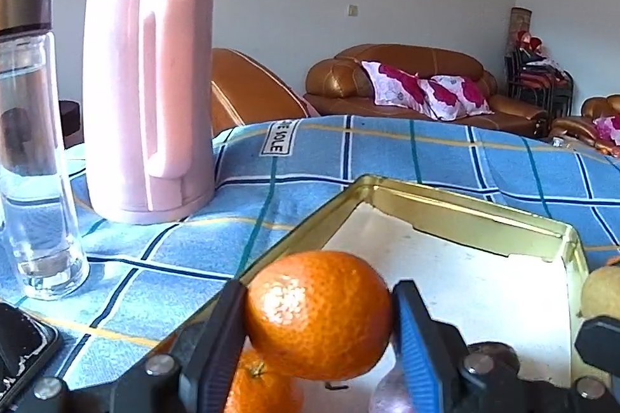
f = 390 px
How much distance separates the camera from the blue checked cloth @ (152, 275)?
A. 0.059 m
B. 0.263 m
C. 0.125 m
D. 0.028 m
B. 0.263 m

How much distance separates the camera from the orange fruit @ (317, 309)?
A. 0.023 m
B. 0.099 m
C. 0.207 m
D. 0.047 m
B. 0.099 m

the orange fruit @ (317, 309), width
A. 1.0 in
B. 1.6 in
B. 1.6 in

